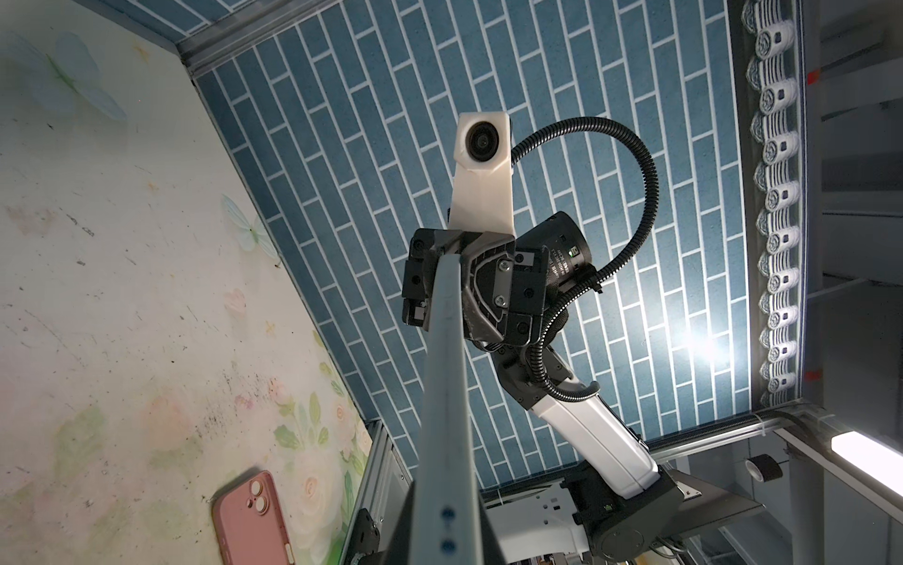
1. Looking at the image, how far left or right of the fingertips is the phone?
left: 19.7 centimeters
2. How far forward must the end effector still travel before its fingertips draw level with the phone?
14.0 centimeters
3. Tell me whether the hand should shift up or down, as the wrist camera sees it, to point at the phone.
down
